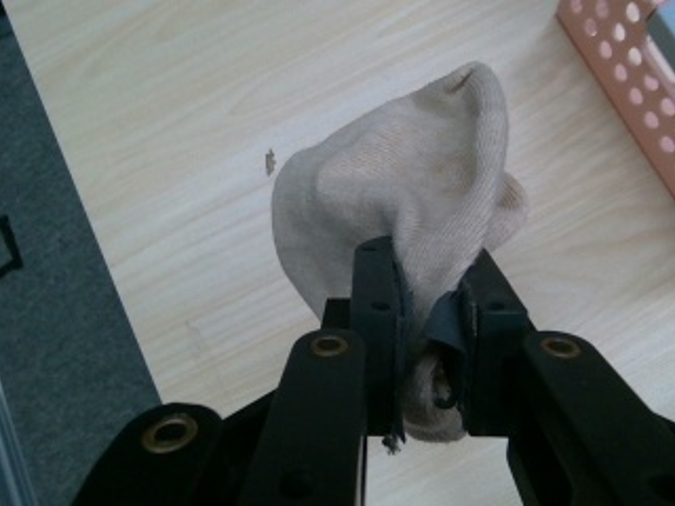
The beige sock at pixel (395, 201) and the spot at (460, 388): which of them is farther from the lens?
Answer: Given the beige sock at pixel (395, 201) and the spot at (460, 388), the farther one from the lens is the beige sock at pixel (395, 201).
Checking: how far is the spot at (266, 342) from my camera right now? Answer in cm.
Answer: From the lens, the spot at (266, 342) is about 26.0cm away.
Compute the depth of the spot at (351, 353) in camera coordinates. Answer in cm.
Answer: From where the picture was taken, the spot at (351, 353) is about 7.1cm away.
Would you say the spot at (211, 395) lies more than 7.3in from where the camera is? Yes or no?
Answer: yes
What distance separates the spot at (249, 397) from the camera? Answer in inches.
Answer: The range from the camera to the spot at (249, 397) is 10.1in.
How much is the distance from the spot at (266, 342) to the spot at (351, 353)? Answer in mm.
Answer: From the spot at (266, 342) to the spot at (351, 353) it is 196mm.
